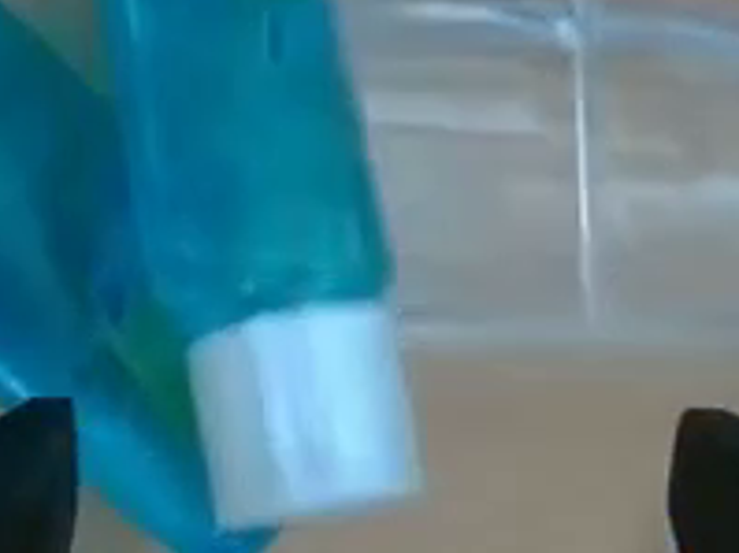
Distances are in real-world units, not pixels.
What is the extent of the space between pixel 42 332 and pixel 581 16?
118 mm

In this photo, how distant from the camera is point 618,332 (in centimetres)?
21.0

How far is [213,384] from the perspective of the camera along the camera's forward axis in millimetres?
124

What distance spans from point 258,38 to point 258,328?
1.24 inches

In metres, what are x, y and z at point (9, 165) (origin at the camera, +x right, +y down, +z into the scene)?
(-0.038, -0.012, 0.124)

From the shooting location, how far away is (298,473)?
0.122 m

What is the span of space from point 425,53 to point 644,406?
74 millimetres

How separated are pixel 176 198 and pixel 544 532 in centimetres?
10.0

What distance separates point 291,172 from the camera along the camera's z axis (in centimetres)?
12.7

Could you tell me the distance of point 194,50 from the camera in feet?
0.417

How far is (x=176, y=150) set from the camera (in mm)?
126

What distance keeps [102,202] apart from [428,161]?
68 mm

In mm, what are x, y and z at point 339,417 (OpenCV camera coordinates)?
(-3, 14, 123)

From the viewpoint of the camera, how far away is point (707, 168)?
0.225 m

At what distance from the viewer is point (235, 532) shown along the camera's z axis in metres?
0.135

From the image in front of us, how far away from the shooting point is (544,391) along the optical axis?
0.652 ft

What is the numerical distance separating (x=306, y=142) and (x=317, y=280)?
0.015 m

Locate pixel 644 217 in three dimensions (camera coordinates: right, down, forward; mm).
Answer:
(47, -11, 215)
